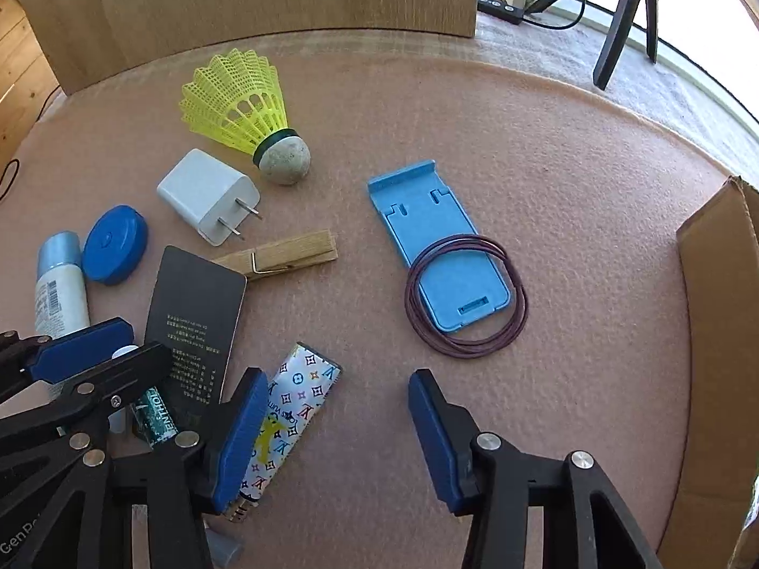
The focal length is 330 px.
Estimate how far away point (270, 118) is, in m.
0.146
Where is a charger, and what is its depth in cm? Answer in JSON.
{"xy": [206, 192], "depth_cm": 14.3}
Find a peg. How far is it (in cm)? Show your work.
Pixel: (281, 254)
Endpoints: (271, 242), (279, 274)
Size in the image = √((279 − 271)² + (274 − 242)²) = 33 px
True size ≈ 1.4 cm
Depth = focal length × true size ÷ size in the image = 330 × 1.4 ÷ 33 = 14.0 cm
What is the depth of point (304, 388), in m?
0.120
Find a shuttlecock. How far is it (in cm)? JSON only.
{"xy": [238, 101], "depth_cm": 14.0}
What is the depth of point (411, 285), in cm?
13.0
